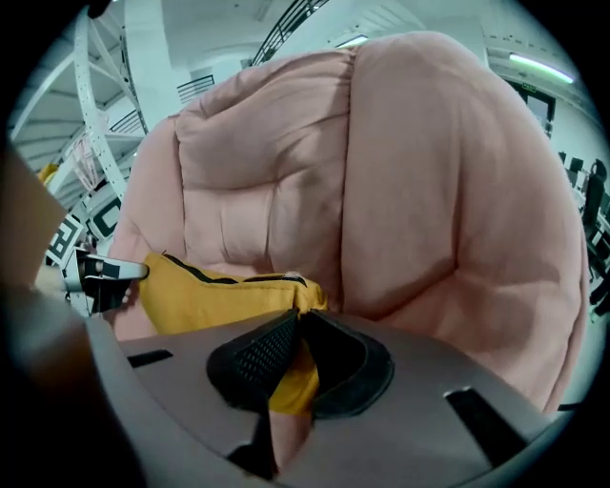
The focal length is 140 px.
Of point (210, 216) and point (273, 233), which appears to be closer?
point (273, 233)

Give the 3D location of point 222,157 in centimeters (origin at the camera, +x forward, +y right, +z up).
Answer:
(19.2, -13.2, 13.3)

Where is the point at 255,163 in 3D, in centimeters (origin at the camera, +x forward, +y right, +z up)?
(18.7, -7.2, 11.2)

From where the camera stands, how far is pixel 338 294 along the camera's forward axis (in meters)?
0.171

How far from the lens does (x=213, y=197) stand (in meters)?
0.239

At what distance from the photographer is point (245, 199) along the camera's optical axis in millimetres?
223

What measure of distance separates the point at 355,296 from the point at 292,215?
0.393ft

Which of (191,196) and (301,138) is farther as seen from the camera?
(191,196)

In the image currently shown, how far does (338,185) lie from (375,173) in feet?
0.186

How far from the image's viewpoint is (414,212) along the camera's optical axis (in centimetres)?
7.9

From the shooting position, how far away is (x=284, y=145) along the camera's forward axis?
165mm

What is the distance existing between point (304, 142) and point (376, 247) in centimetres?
15.0

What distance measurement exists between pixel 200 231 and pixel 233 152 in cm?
16.4

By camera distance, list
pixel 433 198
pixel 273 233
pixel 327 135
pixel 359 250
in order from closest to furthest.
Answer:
pixel 433 198 < pixel 359 250 < pixel 327 135 < pixel 273 233

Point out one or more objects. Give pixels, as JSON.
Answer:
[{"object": "cushion", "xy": [210, 295]}]

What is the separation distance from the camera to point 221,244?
24.7 centimetres

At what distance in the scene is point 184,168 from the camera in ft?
0.732

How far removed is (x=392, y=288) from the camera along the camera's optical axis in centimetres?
9.7
